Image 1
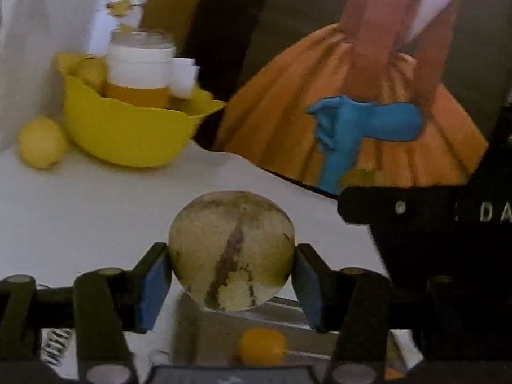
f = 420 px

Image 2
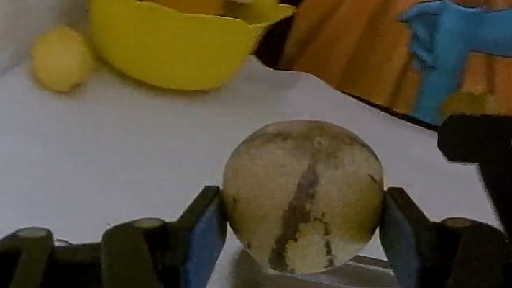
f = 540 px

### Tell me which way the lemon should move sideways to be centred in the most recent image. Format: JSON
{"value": "right"}

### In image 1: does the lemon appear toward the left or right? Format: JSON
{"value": "left"}

